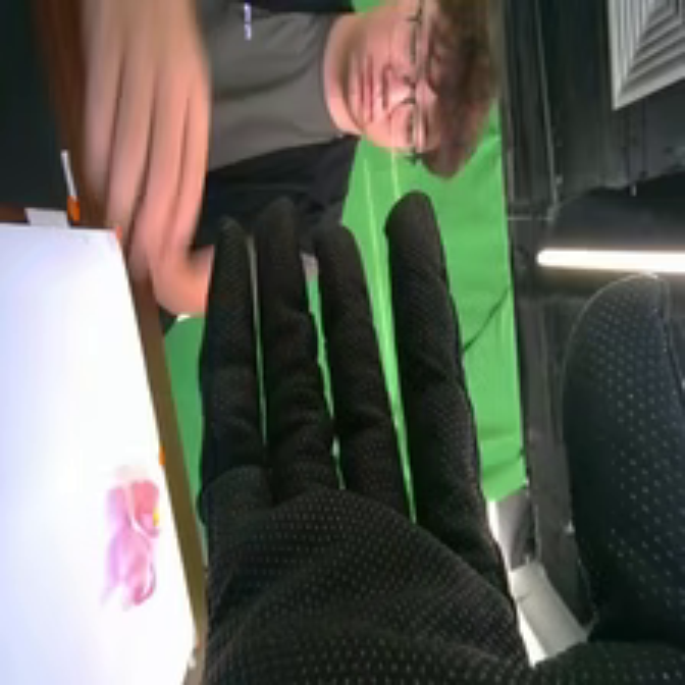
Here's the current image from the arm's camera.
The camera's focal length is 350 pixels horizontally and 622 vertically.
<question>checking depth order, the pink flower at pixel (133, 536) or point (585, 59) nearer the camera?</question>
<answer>the pink flower at pixel (133, 536)</answer>
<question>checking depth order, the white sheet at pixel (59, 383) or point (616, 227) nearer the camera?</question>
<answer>the white sheet at pixel (59, 383)</answer>
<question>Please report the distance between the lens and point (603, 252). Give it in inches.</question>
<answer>64.6 in</answer>
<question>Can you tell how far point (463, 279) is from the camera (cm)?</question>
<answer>134.4 cm</answer>
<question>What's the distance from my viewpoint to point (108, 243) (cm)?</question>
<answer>35.7 cm</answer>
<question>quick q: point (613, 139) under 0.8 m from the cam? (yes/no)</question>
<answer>no</answer>
